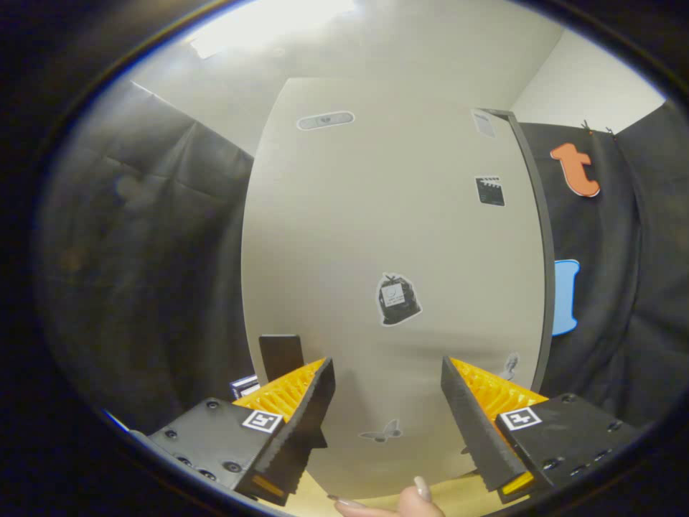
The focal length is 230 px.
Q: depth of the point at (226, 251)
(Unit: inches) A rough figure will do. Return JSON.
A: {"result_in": 33}
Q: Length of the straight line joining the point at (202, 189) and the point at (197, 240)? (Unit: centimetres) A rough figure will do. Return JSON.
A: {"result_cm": 22}
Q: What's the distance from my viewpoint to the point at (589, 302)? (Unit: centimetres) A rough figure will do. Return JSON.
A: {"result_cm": 41}
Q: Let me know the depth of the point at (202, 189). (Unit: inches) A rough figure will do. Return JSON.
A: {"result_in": 30}
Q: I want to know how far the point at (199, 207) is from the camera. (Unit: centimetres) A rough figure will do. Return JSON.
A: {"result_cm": 75}
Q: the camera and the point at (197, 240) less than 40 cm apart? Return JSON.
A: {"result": false}
